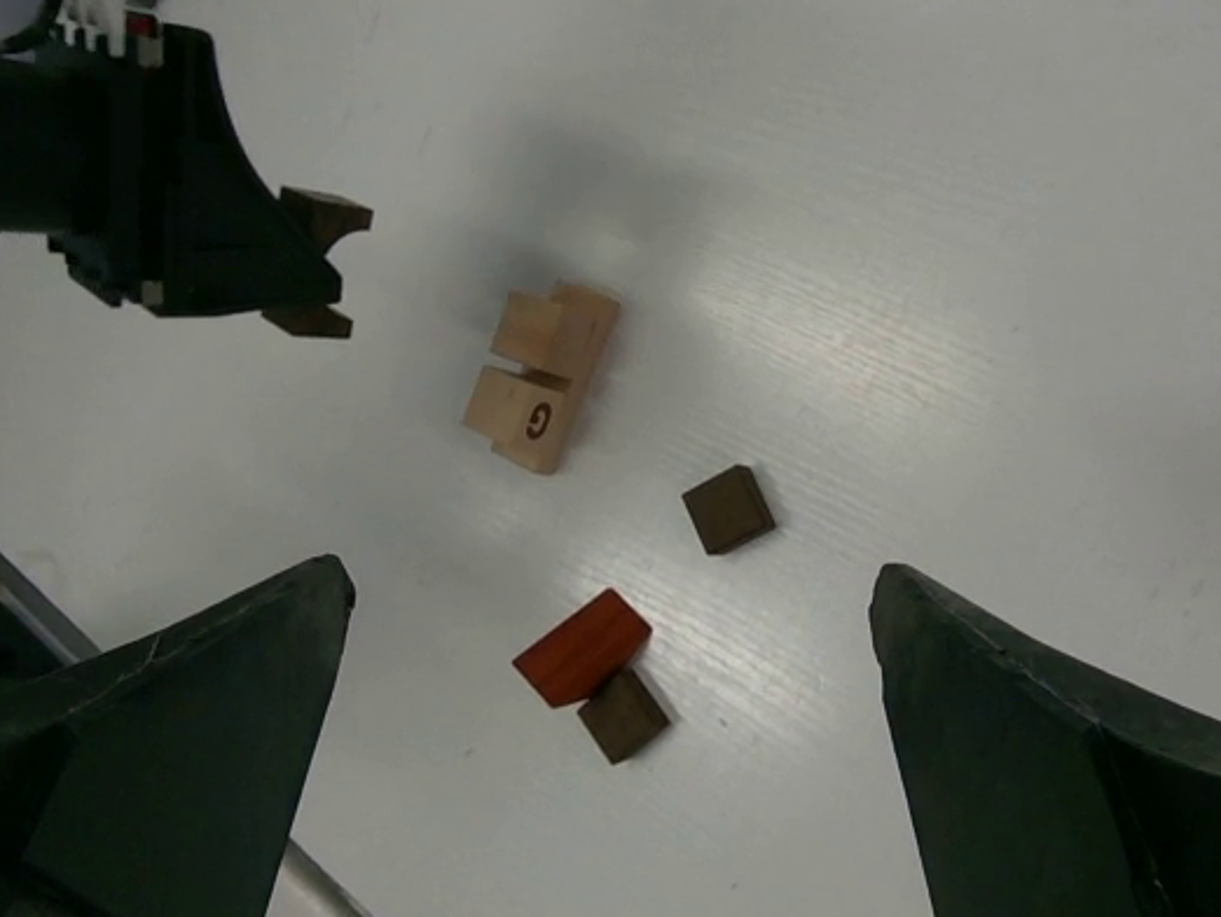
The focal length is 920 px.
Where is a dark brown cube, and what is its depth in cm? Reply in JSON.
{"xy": [623, 716], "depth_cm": 40.2}
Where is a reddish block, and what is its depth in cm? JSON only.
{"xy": [602, 637], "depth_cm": 41.2}
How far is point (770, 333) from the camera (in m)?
0.40
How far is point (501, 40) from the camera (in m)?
0.48
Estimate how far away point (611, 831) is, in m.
0.42
